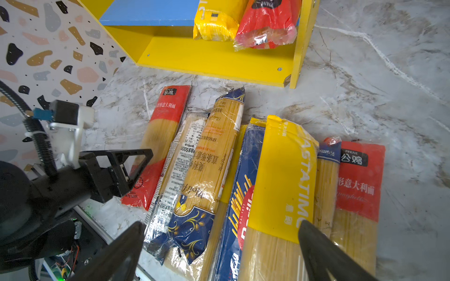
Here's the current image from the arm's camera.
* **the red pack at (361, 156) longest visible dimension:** 10 cm.
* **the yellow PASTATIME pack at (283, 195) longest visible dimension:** 15 cm.
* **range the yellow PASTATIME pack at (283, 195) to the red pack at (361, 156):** 14 cm.
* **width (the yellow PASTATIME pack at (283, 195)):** 8 cm.
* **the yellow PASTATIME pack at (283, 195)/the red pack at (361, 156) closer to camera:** The yellow PASTATIME pack.
